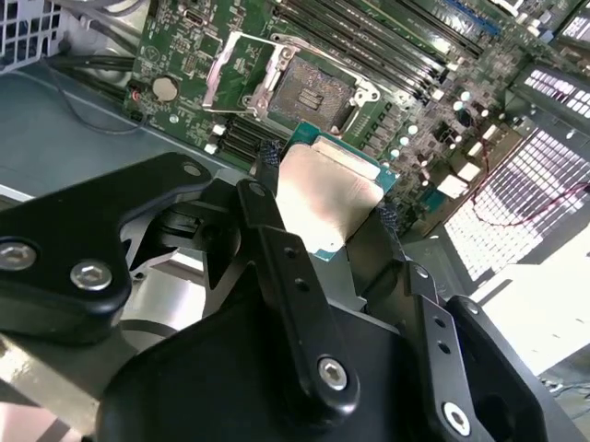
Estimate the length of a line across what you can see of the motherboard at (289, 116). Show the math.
True size ≈ 32.1 cm
Edge pixels: (134, 116), (504, 116)
Size in the image = 504 - 134 = 370 px
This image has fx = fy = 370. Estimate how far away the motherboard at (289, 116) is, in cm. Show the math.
Depth = focal length * true size / size in the image = 370 * 32.1 / 370 = 32.1 cm
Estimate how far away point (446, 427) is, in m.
0.062
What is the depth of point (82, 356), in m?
0.059
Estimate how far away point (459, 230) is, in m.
0.323
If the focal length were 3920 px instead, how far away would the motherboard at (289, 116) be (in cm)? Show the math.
Depth = focal length * true size / size in the image = 3920 * 32.1 / 370 = 340.1 cm
